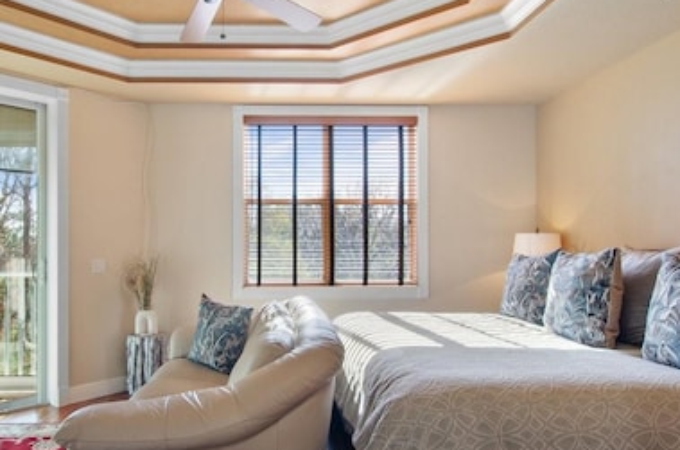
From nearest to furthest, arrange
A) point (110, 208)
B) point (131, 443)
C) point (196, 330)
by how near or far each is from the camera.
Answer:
point (131, 443)
point (196, 330)
point (110, 208)

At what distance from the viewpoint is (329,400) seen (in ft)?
5.67

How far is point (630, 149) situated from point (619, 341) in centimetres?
159

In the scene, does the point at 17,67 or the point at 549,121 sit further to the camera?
the point at 549,121

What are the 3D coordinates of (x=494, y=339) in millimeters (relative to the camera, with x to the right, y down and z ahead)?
(702, 555, 2429)

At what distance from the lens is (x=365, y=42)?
3.52 meters

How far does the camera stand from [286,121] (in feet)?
14.3

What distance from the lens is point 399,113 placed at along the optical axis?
178 inches

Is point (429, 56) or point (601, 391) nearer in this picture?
point (601, 391)

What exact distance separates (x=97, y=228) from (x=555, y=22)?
344cm

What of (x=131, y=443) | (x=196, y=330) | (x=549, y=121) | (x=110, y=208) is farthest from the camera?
(x=549, y=121)

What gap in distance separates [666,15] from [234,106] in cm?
293

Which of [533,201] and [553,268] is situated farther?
[533,201]

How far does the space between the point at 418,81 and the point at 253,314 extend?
222cm

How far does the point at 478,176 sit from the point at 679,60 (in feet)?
5.40

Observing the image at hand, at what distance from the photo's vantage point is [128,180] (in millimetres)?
3947

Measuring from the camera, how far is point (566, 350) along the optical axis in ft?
7.17

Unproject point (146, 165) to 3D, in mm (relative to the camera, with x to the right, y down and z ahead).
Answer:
(-1721, -517, 4060)

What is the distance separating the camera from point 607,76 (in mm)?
3847

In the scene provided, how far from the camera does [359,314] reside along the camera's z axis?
127 inches

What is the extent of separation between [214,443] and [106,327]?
273 centimetres

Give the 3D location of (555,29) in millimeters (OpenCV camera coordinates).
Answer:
(1193, -1115, 3137)

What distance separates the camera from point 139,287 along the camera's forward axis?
154 inches
